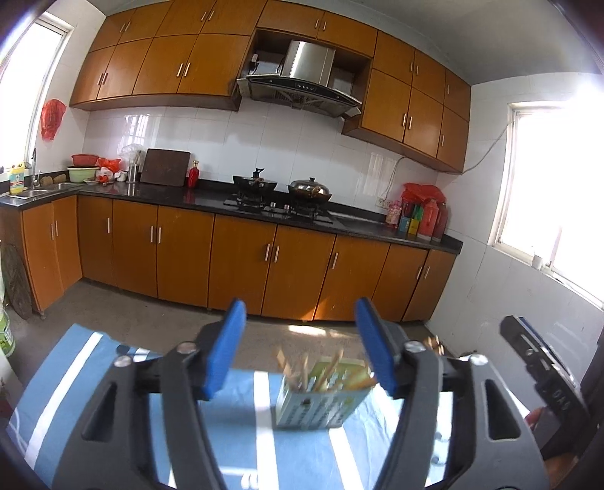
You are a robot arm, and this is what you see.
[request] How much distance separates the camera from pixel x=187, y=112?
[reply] about 1.53m
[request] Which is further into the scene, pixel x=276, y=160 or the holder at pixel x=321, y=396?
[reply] pixel x=276, y=160
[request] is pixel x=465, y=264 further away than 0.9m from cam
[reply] yes
